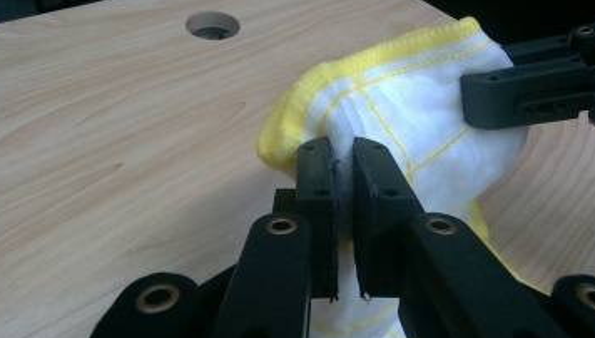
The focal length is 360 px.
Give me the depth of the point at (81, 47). About 11.6 inches
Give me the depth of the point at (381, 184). About 3.1 inches
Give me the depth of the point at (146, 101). About 10.5 inches
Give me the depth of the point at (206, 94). About 11.0 inches
